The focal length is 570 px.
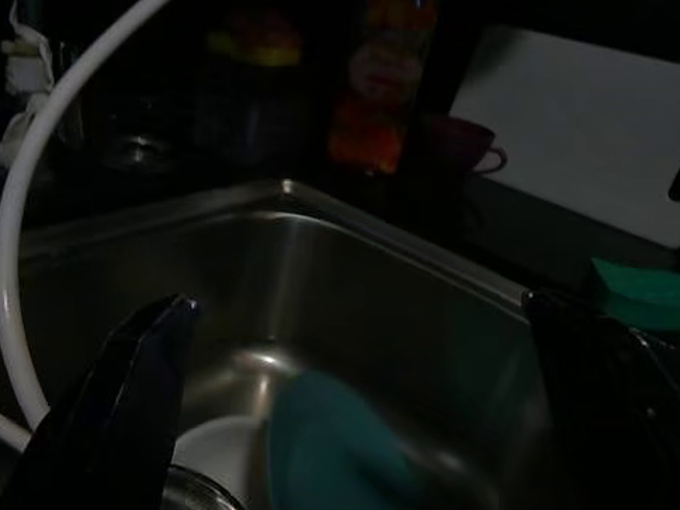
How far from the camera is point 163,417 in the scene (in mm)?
91

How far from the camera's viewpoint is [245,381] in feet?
1.898

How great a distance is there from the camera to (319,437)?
0.441 metres

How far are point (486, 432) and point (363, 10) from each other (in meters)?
0.421

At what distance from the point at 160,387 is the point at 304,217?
1.550 ft

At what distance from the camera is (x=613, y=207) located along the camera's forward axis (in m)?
0.650

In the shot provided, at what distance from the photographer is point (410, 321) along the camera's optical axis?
21.07 inches

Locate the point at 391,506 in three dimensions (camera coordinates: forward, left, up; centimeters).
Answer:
(45.3, -3.9, -19.3)

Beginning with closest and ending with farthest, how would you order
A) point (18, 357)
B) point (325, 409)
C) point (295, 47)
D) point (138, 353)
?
point (138, 353) → point (18, 357) → point (325, 409) → point (295, 47)

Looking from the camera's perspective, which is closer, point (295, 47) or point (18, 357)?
point (18, 357)

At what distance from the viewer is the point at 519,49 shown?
0.689 meters

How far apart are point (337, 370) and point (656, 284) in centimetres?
29.4

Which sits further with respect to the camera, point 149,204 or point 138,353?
point 149,204

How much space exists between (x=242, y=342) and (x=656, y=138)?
0.494 metres

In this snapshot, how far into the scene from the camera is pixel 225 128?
21.98 inches

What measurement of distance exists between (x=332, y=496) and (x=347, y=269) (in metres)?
0.209

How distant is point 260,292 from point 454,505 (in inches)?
10.17

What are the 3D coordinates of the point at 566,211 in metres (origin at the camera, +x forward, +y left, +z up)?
(0.671, -0.262, 0.051)

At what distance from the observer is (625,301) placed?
451 mm

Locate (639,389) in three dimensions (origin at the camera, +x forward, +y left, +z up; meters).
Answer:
(0.076, -0.039, -0.017)

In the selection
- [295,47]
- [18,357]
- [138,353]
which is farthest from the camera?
[295,47]

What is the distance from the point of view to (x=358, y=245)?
0.549m
